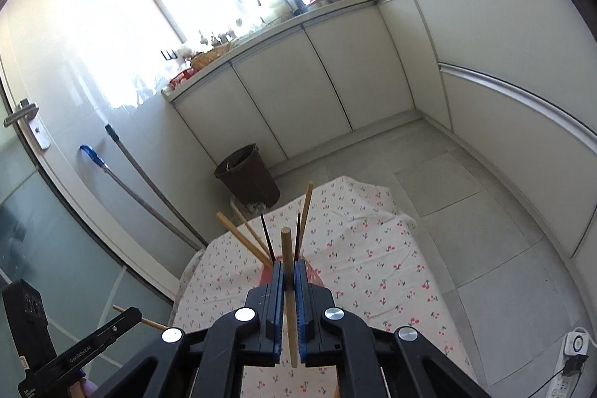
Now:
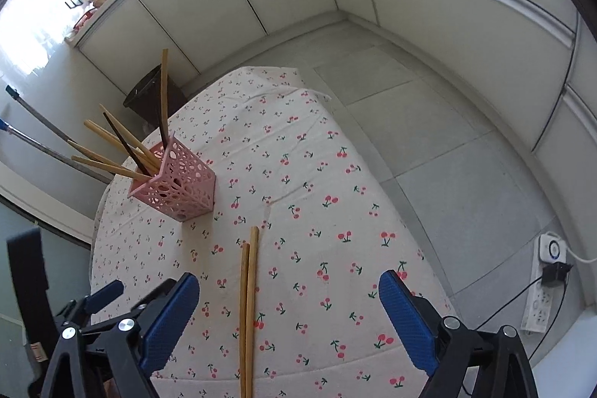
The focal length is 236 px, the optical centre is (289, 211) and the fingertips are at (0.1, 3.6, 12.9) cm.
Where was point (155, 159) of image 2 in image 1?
[277, 262]
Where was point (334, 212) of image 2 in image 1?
[415, 330]
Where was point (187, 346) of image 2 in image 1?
out of view
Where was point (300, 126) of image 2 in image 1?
[396, 256]
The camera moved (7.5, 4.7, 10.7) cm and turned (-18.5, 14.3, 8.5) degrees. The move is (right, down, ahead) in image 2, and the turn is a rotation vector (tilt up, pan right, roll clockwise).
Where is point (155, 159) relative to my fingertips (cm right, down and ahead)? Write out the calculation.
Same point in image 1: (277, 262)
Lens distortion: too large to triangulate
Estimated depth: about 28.3 cm
Right of the camera: about -18.4 cm
Down from the camera: about -7.2 cm
Offset = (right, down, depth) - fingertips = (-18.4, -7.2, 28.3) - (0.1, 3.6, 12.9) = (-18.5, -10.8, 15.4) cm
Between the fingers? no
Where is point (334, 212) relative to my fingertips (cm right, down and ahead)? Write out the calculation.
Same point in image 1: (415, 330)
Lens distortion: too large to triangulate
Estimated depth: about 24.8 cm
Right of the camera = (x - centre x) * depth / focal length = (334 - 289) * 24.8 / 236 = 4.7 cm
Down from the camera = (y - centre y) * depth / focal length = (212 - 211) * 24.8 / 236 = 0.1 cm
Offset = (right, down, depth) - fingertips = (4.7, 0.1, 24.8) - (0.1, 3.6, 12.9) = (4.6, -3.5, 11.9) cm
Between the fingers? no
